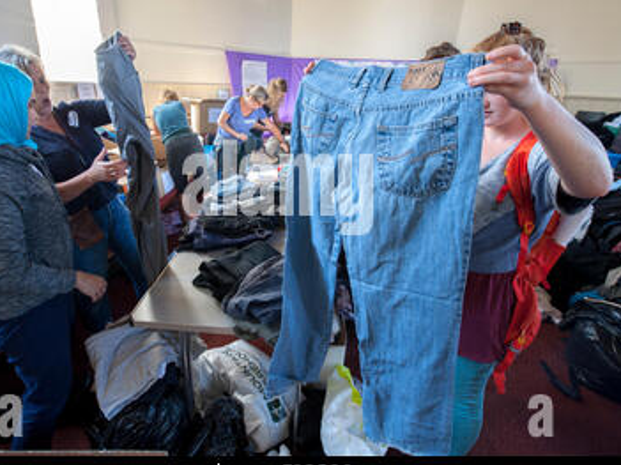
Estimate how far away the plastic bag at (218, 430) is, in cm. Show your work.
Endpoints: (185, 450), (251, 450)
Physical span ≈ 22.1 cm
Span in pixels = 251 - 185 = 66 px
Focal length ≈ 310 px
Distance from the camera = focal length × physical span / span in pixels = 310 × 22.1 / 66 = 103.8 cm
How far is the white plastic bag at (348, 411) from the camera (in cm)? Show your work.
Endpoints: (338, 365), (381, 455)
Physical span ≈ 34.3 cm
Span in pixels = √((381 - 338)² + (455 - 365)²) = 100 px
Distance from the camera = focal length × physical span / span in pixels = 310 × 34.3 / 100 = 106.3 cm
